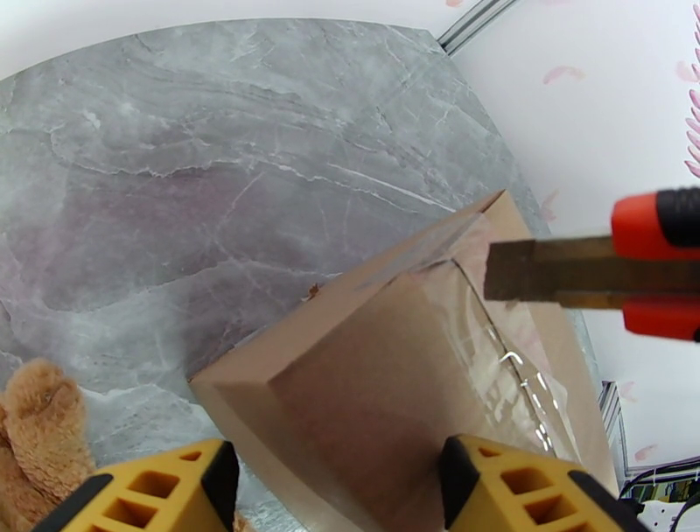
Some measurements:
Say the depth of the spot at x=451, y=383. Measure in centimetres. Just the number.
10.0
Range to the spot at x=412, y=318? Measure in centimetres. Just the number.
10.2
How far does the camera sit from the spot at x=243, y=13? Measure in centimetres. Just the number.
30.6
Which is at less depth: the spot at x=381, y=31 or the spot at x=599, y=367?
spot at x=381, y=31
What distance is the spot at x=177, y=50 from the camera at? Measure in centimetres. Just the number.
26.5
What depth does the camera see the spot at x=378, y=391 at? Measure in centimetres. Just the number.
8.9
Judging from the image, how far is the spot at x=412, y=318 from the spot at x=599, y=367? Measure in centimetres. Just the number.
70.6
